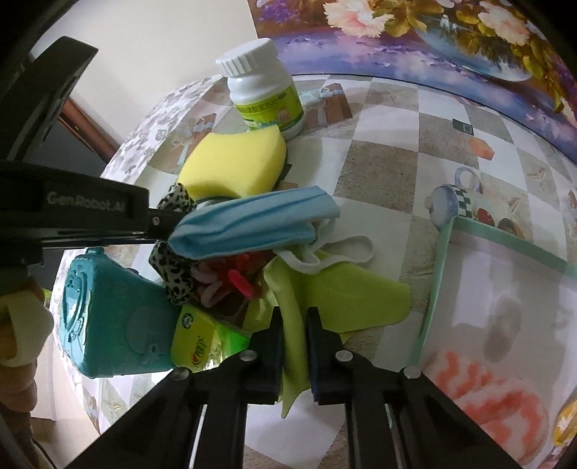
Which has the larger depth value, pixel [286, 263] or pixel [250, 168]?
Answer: pixel [250, 168]
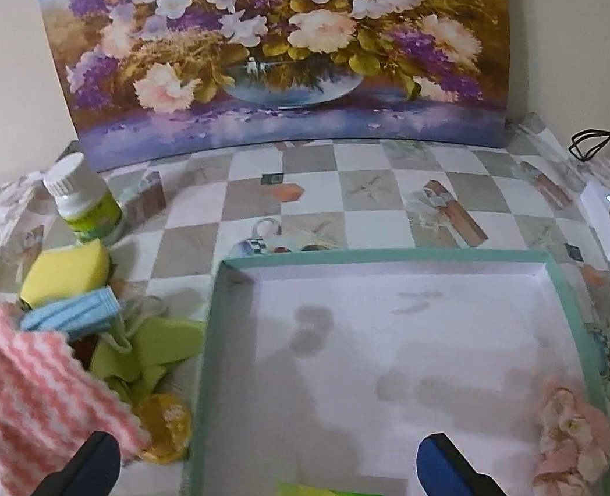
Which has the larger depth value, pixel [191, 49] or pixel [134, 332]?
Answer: pixel [191, 49]
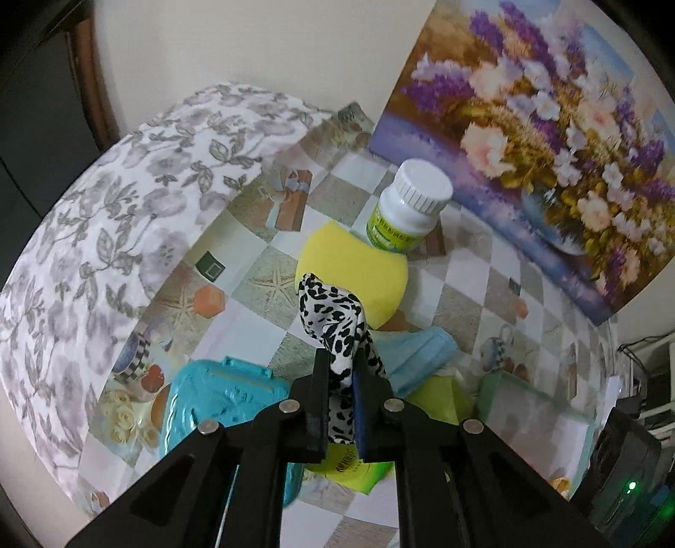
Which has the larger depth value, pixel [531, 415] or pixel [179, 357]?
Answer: pixel [531, 415]
